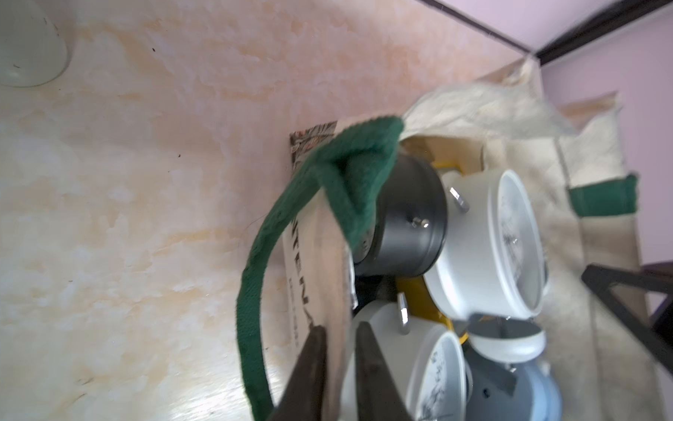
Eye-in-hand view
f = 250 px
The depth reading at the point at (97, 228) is eight inches.
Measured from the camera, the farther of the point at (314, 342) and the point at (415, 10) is the point at (415, 10).
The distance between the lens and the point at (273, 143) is eleven inches.
